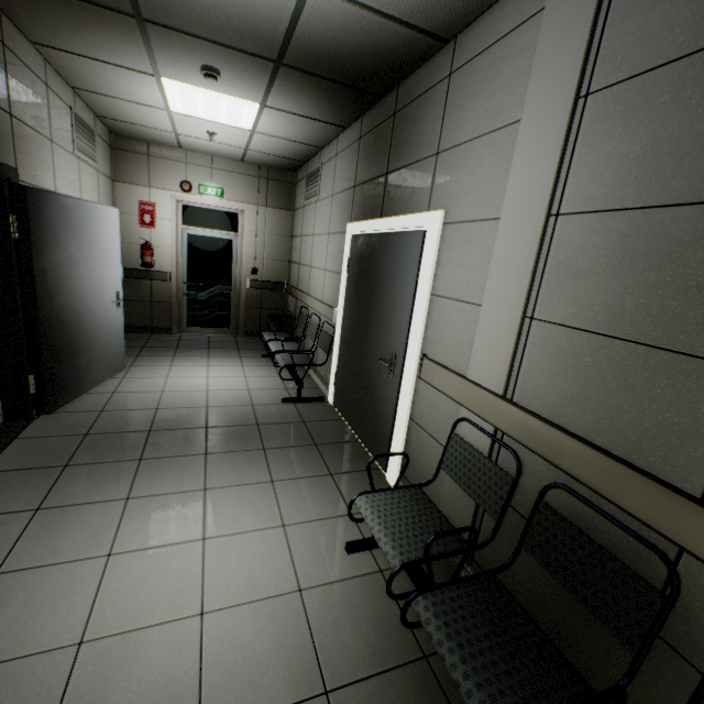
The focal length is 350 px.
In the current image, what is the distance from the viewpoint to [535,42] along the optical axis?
5.79 ft

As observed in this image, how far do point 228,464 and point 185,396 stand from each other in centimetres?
158

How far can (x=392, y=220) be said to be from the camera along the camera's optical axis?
9.99ft

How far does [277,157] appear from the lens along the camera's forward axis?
19.3 feet

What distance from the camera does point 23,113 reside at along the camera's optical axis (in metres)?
3.03

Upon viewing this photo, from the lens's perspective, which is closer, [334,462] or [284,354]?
[334,462]

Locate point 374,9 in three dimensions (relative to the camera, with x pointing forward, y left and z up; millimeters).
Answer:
(2182, -140, 2124)

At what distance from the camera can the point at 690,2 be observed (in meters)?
1.19

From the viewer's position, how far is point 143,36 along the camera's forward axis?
2799 millimetres

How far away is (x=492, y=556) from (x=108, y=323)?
15.0 feet

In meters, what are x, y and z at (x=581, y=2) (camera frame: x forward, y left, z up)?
(1.51, -0.99, 1.50)

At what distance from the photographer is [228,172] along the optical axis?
21.2 feet

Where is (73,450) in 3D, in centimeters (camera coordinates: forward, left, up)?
(292, 232, -82)

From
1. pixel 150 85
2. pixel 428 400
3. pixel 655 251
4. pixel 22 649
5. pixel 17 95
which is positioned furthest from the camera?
pixel 150 85

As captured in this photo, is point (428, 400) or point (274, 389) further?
point (274, 389)

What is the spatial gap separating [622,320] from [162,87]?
15.3 feet

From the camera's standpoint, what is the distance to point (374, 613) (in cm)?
188

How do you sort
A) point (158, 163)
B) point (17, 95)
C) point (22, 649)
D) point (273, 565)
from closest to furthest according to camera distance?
point (22, 649) → point (273, 565) → point (17, 95) → point (158, 163)

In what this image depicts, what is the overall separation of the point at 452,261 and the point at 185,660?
2.54m

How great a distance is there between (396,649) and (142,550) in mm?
1523

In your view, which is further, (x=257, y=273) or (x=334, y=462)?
(x=257, y=273)

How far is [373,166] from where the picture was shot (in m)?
3.52

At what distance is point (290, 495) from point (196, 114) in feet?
15.0
